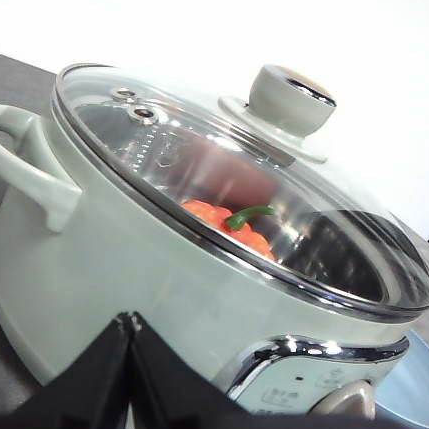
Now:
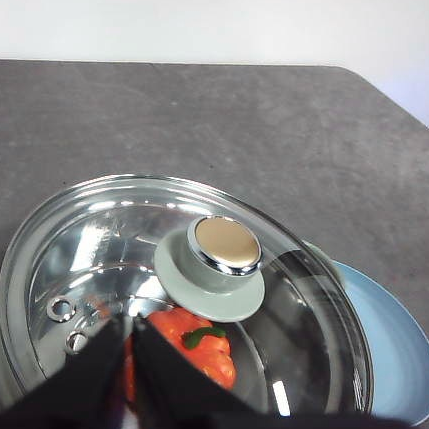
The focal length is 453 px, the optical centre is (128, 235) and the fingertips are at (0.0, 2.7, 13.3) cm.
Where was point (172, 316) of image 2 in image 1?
[211, 206]
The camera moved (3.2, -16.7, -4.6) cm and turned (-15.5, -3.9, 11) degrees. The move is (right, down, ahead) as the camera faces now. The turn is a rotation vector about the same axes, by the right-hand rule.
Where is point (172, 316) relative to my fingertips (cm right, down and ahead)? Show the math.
In image 1: (211, 206)
Lens distortion: small
With the camera's turn undone = (211, 206) rotated by (15.5, 3.9, -11) degrees = (229, 57)
Parallax in y = 57 - 316 = -259 px
Pixels from centre = 57 - 235 = -178 px
Depth = (focal length * move down - pixels from centre * move ahead) / parallax = (453 * (-16.7) - (-178) * (-4.6)) / (-259) = (-7565.1 - 818.8) / (-259) = -8383.9 / (-259) = 32.4 cm
Right of the camera = (x - centre x) * depth / focal length = (172 - 128) * 32.4 / 453 = 3.1 cm
Down from the camera = (y - centre y) * depth / focal length = (316 - 235) * 32.4 / 453 = 5.8 cm
Offset = (right, down, depth) - fingertips = (3.1, 5.8, 32.4) - (0.0, 2.7, 13.3) = (3.1, 3.1, 19.1) cm
Between the fingers? no
